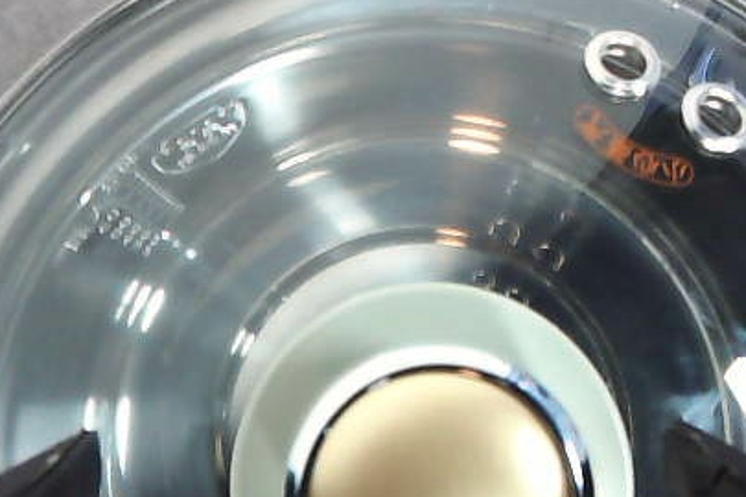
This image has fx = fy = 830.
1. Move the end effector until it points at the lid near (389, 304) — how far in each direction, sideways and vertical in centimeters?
0.1 cm to the right / 2.1 cm up
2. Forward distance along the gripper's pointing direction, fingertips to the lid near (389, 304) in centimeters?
roughly 1.2 cm
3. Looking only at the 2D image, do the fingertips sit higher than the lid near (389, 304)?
no
